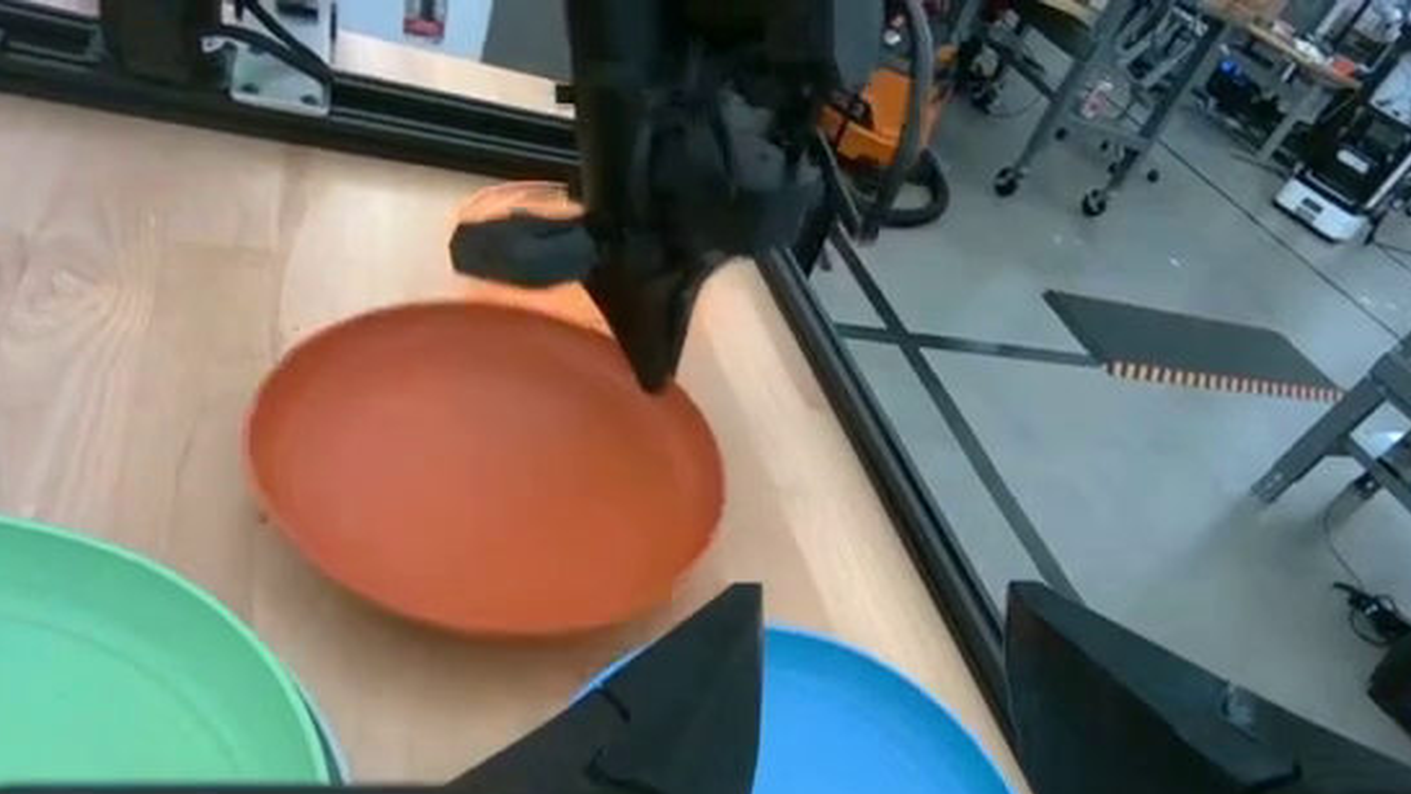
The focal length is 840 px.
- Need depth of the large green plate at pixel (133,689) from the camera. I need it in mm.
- 253 mm
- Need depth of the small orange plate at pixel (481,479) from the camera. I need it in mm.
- 372 mm
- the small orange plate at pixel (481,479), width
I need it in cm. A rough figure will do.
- 19 cm
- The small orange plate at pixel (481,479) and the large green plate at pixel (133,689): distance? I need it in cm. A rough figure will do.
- 15 cm
